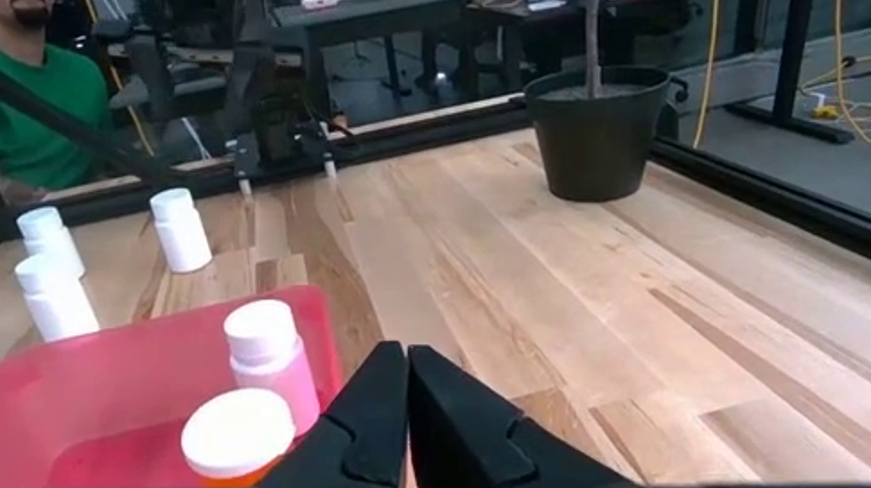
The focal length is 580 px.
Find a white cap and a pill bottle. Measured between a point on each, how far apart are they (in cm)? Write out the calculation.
White cap: pixel (241, 427), depth ≈ 23.9 cm
Pill bottle: pixel (180, 234), depth ≈ 54.5 cm
Gap in the image plane ≈ 15.4 cm
Depth gap = 54.5 - 23.9 = 30.6 cm
Straight-line distance = √(gap in the image plane² + depth gap²) = √(15.4² + 30.6²) = 34.3 cm
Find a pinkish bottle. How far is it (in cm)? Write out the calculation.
Position in the image: (264, 341)
Edges: (238, 381), (306, 359)
Size in pixels = √((306 - 238)² + (381 - 359)²) = 71 px
True size ≈ 3.9 cm
Depth = focal length × true size / size in pixels = 580 × 3.9 / 71 = 31.9 cm
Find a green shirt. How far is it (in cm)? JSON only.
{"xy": [45, 162], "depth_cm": 134.8}
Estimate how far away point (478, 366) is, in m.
0.355
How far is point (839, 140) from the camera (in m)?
2.751
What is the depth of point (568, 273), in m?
0.432
